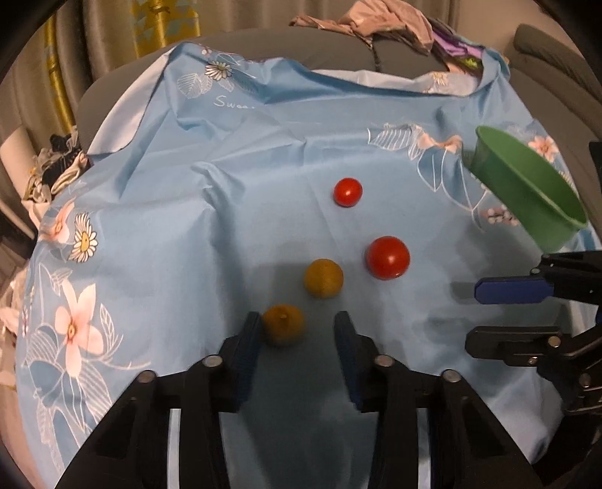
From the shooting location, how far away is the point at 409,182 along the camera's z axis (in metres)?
0.233

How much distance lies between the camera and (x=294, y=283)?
161mm

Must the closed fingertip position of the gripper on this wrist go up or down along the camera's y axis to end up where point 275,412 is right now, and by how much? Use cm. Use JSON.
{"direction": "down", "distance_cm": 5.2}

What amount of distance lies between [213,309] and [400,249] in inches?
4.96

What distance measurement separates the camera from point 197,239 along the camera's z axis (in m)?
0.152

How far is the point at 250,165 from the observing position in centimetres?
22.2

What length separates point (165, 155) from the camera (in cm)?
27.5

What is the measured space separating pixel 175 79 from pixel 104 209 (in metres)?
0.323

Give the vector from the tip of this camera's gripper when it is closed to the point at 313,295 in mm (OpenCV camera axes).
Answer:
(9, -11, 18)

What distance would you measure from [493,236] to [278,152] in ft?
0.780

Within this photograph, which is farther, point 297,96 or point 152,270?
point 297,96

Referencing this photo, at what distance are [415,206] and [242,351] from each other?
0.208 metres

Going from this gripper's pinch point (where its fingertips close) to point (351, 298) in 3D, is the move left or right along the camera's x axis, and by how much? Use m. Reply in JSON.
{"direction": "right", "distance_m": 0.035}

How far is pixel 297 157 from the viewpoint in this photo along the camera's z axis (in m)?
0.232

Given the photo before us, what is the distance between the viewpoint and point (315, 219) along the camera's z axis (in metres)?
0.198

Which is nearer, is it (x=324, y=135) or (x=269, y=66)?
(x=324, y=135)

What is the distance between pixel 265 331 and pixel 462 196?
0.779 feet

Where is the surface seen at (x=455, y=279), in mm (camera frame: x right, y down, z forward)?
(127, 18, 158)

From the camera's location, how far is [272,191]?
22.0cm

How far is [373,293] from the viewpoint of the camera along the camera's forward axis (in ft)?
0.512

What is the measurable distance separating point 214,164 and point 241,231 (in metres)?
0.081

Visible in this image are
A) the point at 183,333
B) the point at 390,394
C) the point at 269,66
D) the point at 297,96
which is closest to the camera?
the point at 390,394

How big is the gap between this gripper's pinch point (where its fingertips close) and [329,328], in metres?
0.024

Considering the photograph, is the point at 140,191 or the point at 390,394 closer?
the point at 390,394

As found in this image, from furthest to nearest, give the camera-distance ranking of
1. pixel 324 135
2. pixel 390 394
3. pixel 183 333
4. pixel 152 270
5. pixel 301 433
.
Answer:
pixel 324 135 → pixel 152 270 → pixel 183 333 → pixel 301 433 → pixel 390 394

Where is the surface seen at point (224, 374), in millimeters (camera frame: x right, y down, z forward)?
(-27, 41, 72)

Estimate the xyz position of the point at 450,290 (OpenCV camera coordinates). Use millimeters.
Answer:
(118, 25, 153)
